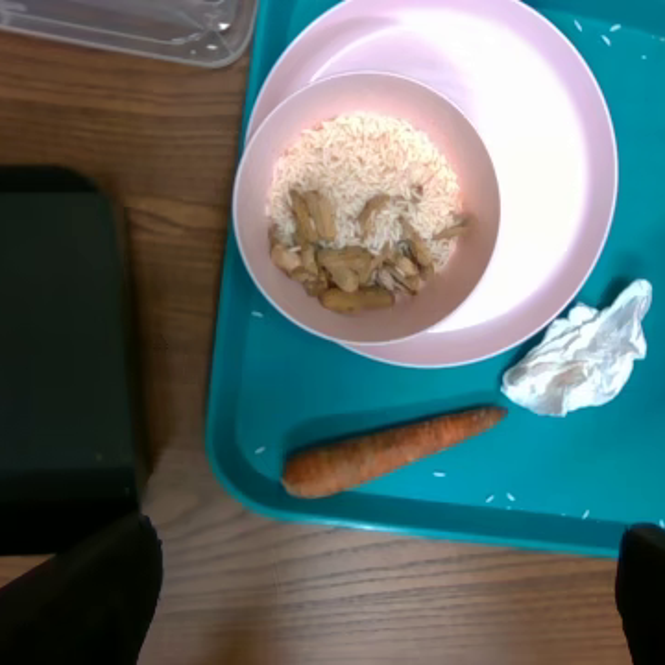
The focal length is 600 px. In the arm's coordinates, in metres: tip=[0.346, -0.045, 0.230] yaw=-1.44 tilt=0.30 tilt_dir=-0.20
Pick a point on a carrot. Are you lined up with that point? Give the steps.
Carrot: pixel (326, 470)
Where the gripper would land: (348, 336)
Gap right in the picture ≈ -0.011 m
Gap up in the picture ≈ -0.077 m
Picture right, in the arm's axes = (cos(yaw), sin(yaw)) = (cos(-1.44), sin(-1.44)) = (0.130, -0.991)
Picture up, in the arm's axes = (-sin(yaw), cos(yaw)) = (0.991, 0.130)
Move = gap right × picture right + gap up × picture up = -0.011 × (0.130, -0.991) + (-0.077) × (0.991, 0.130) = (-0.078, 0.001) m
Target = tip + move = (0.346, -0.045) + (-0.078, 0.001) = (0.268, -0.044) m
Distance to move = √((-0.078)² + 0.001²) = 0.078 m
Lined up (within 0.02 m)? 0.078 ≥ 0.02, so no
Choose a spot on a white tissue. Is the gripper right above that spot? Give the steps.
White tissue: pixel (568, 377)
Where the gripper would land: (348, 336)
Gap right in the picture ≈ 0.118 m
Gap up in the picture ≈ -0.027 m
Picture right, in the arm's axes = (cos(yaw), sin(yaw)) = (cos(-1.44), sin(-1.44)) = (0.130, -0.991)
Picture up, in the arm's axes = (-sin(yaw), cos(yaw)) = (0.991, 0.130)
Move = gap right × picture right + gap up × picture up = 0.118 × (0.130, -0.991) + (-0.027) × (0.991, 0.130) = (-0.011, -0.120) m
Target = tip + move = (0.346, -0.045) + (-0.011, -0.120) = (0.335, -0.165) m
Distance to move = √((-0.011)² + (-0.120)²) = 0.121 m
Lined up (within 0.02 m)? 0.121 ≥ 0.02, so no
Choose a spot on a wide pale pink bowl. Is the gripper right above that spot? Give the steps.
Wide pale pink bowl: pixel (362, 91)
Where the gripper would land: (348, 336)
Gap right in the picture ≈ 0.007 m
Gap up in the picture ≈ 0.111 m
Picture right, in the arm's axes = (cos(yaw), sin(yaw)) = (cos(-1.44), sin(-1.44)) = (0.130, -0.991)
Picture up, in the arm's axes = (-sin(yaw), cos(yaw)) = (0.991, 0.130)
Move = gap right × picture right + gap up × picture up = 0.007 × (0.130, -0.991) + 0.111 × (0.991, 0.130) = (0.111, 0.007) m
Target = tip + move = (0.346, -0.045) + (0.111, 0.007) = (0.457, -0.038) m
Distance to move = √(0.111² + 0.007²) = 0.111 m
Lined up (within 0.02 m)? 0.111 ≥ 0.02, so no
